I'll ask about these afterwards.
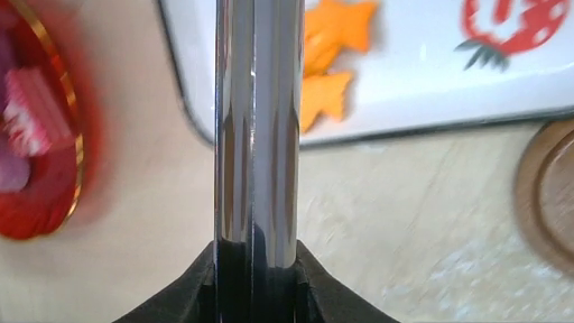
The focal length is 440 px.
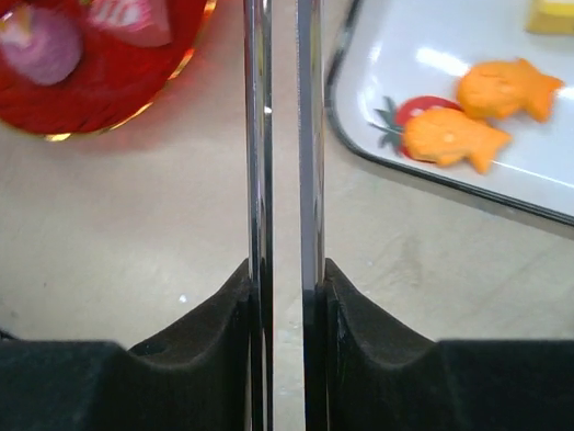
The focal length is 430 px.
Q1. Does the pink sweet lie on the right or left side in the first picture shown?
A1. left

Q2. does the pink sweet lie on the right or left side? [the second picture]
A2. left

